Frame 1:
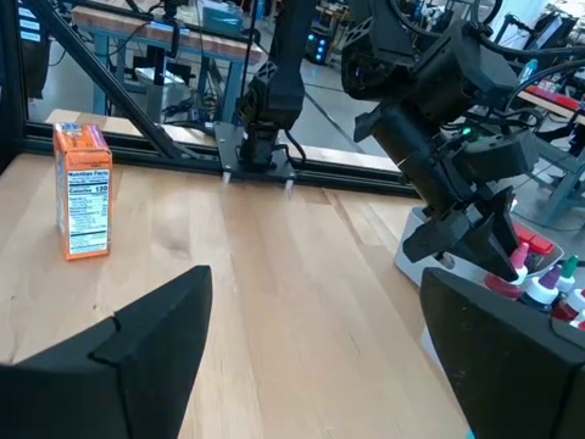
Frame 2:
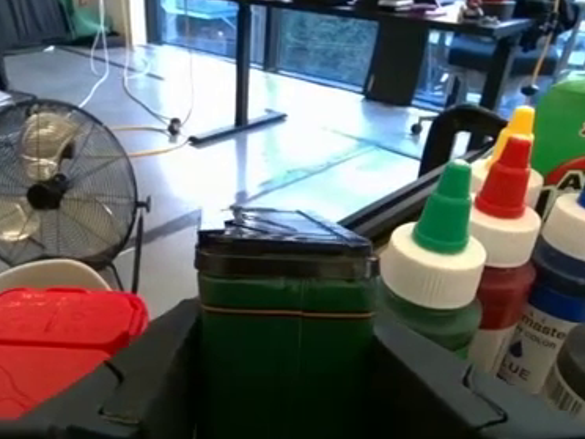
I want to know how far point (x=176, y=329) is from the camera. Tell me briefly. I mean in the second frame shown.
Looks like 8.6 cm.

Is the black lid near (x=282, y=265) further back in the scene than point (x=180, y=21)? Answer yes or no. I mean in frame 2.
no

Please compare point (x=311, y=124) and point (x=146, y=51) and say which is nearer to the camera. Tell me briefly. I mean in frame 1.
point (x=146, y=51)

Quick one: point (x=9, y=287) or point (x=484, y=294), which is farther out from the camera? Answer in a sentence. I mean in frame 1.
It's point (x=9, y=287).

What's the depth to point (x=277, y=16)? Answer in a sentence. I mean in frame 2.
It's about 399.0 cm away.

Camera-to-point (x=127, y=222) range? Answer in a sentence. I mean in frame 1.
Its depth is about 48.1 cm.

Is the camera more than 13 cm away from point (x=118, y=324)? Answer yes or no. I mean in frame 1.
no

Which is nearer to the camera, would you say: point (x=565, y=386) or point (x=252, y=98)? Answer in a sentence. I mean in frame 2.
Point (x=565, y=386) is in front.

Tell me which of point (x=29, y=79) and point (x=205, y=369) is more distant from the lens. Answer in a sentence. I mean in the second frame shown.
The farther one is point (x=29, y=79).

